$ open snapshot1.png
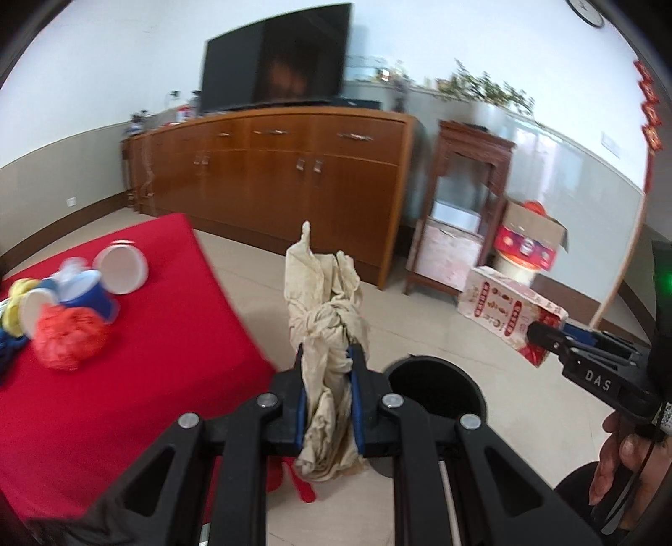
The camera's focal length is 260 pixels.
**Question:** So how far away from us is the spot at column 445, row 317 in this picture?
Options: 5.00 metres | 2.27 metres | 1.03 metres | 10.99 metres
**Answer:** 1.03 metres

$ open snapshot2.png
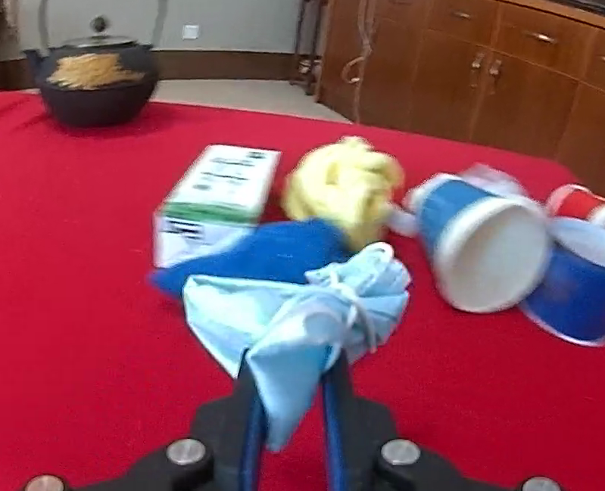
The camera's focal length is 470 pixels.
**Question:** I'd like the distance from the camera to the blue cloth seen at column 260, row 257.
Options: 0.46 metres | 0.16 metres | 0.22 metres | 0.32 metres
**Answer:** 0.22 metres

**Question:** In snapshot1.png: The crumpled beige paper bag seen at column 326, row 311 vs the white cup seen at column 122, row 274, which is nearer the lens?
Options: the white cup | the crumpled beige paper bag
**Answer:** the crumpled beige paper bag

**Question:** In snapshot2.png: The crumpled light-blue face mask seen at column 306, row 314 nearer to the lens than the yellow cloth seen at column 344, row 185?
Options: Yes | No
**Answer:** Yes

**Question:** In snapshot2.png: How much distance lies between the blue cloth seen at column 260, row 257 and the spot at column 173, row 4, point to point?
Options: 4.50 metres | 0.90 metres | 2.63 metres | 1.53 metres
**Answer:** 2.63 metres

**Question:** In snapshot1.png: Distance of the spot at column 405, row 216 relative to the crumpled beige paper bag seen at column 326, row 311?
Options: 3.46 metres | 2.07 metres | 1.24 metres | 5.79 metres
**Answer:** 1.24 metres

